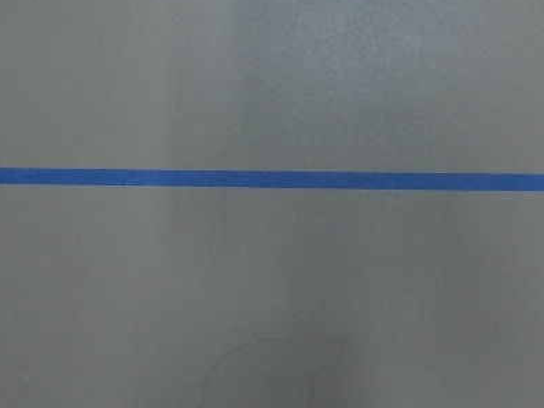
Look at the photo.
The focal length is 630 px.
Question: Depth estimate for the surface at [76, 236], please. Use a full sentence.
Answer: Looking through the camera, the surface at [76, 236] is about 38 centimeters away.

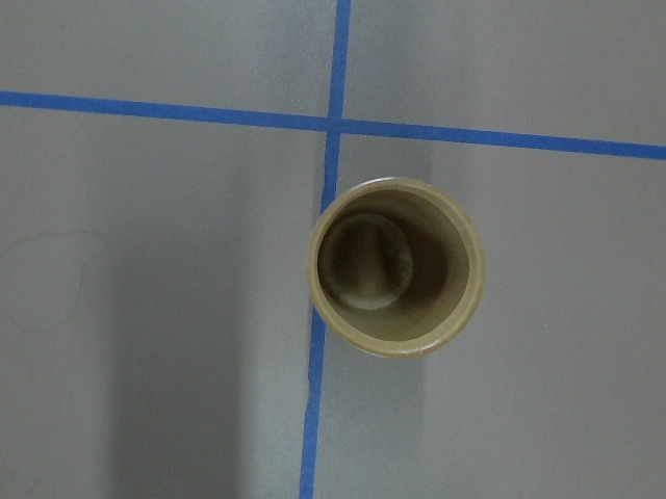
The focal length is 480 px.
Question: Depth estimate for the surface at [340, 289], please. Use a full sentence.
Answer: Looking through the camera, the surface at [340, 289] is about 33 centimeters away.

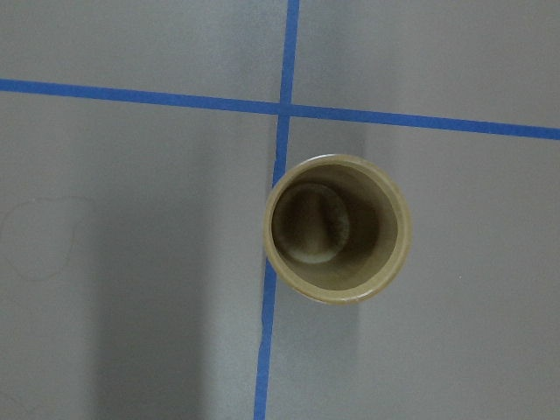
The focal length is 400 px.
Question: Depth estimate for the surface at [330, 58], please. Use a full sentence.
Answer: Looking through the camera, the surface at [330, 58] is about 35 centimeters away.

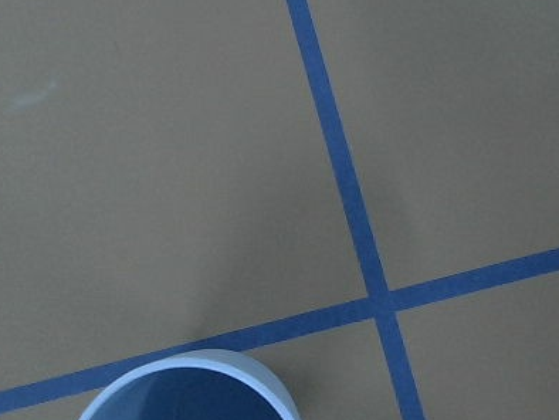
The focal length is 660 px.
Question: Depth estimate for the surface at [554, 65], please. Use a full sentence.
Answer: Looking through the camera, the surface at [554, 65] is about 32 centimeters away.

